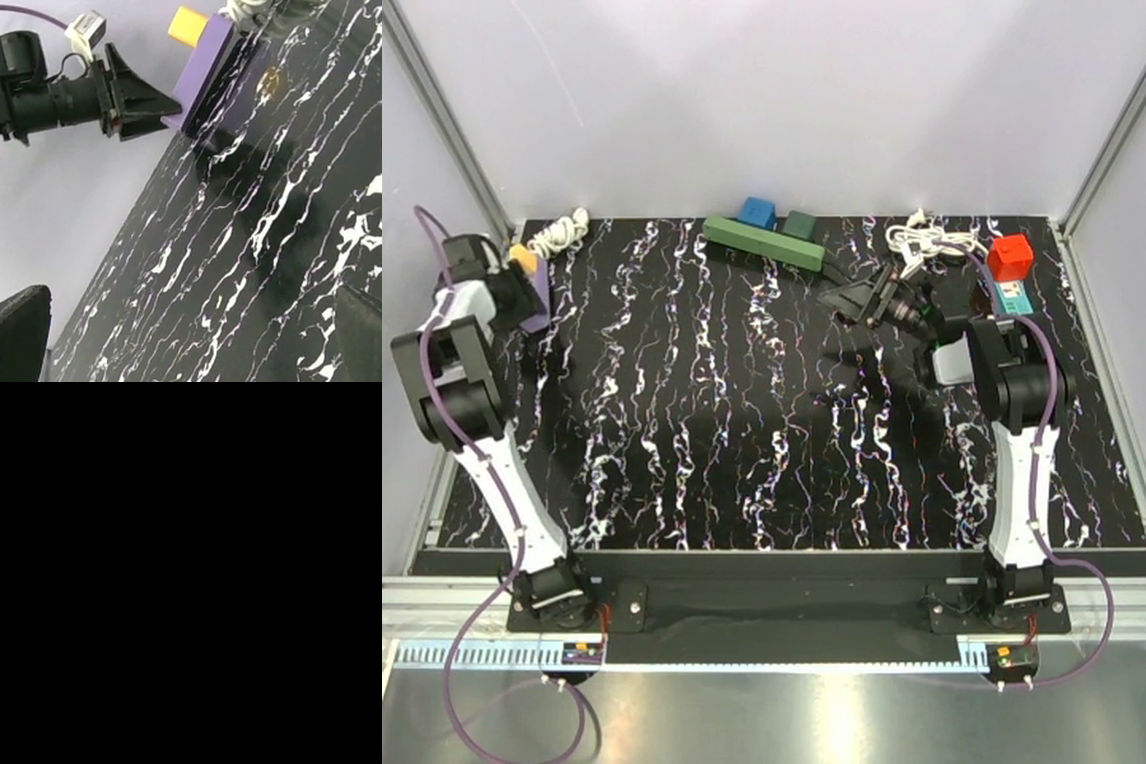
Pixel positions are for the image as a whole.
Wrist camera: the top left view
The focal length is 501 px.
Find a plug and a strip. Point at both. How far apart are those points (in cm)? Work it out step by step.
Plug: pixel (188, 23), depth ≈ 66.6 cm
Strip: pixel (210, 61), depth ≈ 65.1 cm
Offset in the image plane ≈ 6.4 cm
Depth offset = 66.6 - 65.1 = 1.5 cm
Straight-line distance = sqrt(offset in the image plane^2 + depth offset^2) = sqrt(6.4^2 + 1.5^2) = 6.6 cm
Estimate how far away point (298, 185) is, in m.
0.371
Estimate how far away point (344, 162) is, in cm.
33.2
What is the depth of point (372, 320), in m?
0.118
